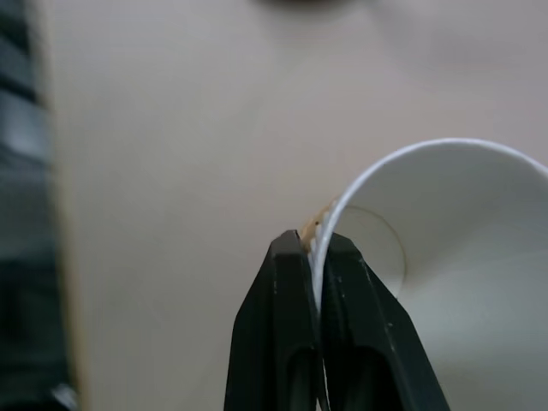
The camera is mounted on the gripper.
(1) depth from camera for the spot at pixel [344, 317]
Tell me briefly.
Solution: 0.061 metres from the camera.
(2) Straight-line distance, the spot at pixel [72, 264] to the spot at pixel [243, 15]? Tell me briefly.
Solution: roughly 0.158 metres
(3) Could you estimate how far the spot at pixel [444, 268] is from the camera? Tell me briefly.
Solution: Approximately 0.130 metres.
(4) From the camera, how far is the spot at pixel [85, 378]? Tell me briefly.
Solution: 0.165 metres.
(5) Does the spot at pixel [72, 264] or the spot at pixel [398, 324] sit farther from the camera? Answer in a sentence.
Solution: The spot at pixel [72, 264] is further.
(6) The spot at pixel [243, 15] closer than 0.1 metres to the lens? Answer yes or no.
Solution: no
